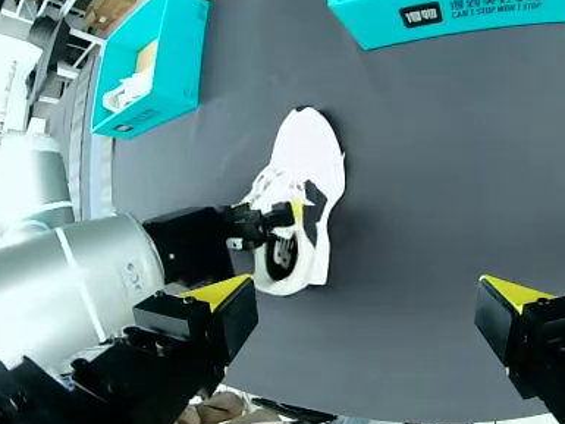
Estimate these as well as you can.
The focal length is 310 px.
Depth-wise, the spot at (443, 38) exceeds the spot at (209, 228) by 6.4 cm.
The distance from the camera to the spot at (392, 38) is 39.6 cm.
Looking at the spot at (463, 153) and the spot at (323, 109), the camera sits closer to the spot at (463, 153).
The spot at (551, 258) is at a depth of 30.3 cm.
